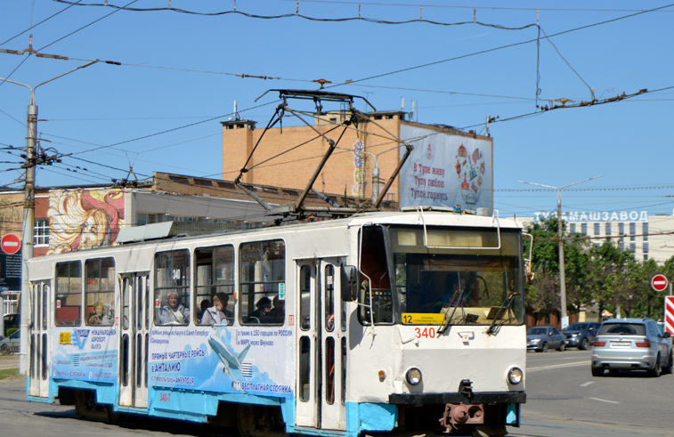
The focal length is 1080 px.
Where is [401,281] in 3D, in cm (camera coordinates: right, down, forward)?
(75, 73, 1247)

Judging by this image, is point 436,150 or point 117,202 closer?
point 117,202

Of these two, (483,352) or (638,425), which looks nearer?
(483,352)

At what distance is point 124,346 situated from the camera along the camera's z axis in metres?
17.3

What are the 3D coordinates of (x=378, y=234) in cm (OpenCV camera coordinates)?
(48, 18, 1246)

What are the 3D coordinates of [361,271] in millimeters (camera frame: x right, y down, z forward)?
(277, 602, 12445)

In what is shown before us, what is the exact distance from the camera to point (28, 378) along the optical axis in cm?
2029

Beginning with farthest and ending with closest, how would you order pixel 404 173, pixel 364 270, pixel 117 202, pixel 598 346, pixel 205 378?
pixel 404 173
pixel 117 202
pixel 598 346
pixel 205 378
pixel 364 270

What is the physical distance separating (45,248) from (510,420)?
2039 inches

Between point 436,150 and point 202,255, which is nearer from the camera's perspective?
point 202,255

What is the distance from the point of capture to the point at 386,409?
484 inches

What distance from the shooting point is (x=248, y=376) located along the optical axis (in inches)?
558

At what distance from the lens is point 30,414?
2046 centimetres

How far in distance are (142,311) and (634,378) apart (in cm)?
1829

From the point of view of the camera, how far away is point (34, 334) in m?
20.7

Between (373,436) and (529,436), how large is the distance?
377 cm

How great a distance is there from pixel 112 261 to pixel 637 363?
1807 centimetres

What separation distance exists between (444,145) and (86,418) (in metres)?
61.5

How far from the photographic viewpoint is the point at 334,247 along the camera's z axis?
12757 mm

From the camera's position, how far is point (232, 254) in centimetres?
1464

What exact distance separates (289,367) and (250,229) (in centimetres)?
227

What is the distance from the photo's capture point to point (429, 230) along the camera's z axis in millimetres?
12636

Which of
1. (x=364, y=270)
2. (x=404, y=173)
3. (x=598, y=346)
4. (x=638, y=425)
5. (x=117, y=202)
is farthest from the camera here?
(x=404, y=173)
